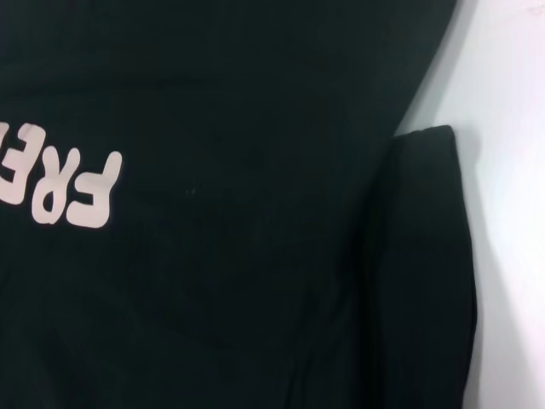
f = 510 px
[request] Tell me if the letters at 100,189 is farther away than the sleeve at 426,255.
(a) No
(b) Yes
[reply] (b) Yes
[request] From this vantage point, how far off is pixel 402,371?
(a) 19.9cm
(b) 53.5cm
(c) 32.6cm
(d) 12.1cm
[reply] (a) 19.9cm
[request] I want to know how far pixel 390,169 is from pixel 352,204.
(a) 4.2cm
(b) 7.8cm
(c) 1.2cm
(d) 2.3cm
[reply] (d) 2.3cm
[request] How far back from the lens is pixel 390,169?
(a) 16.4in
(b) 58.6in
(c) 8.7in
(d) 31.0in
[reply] (c) 8.7in
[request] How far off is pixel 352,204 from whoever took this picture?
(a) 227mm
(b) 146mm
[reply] (a) 227mm
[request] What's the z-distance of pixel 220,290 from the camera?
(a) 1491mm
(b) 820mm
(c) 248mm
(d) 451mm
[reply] (c) 248mm
